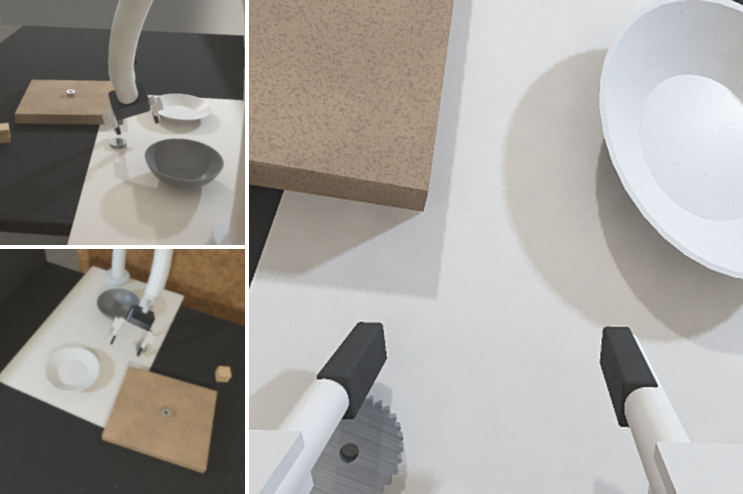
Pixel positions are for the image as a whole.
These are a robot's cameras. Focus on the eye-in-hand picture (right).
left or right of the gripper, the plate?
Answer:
right
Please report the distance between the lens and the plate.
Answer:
221 millimetres
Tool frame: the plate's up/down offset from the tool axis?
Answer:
up 67 millimetres
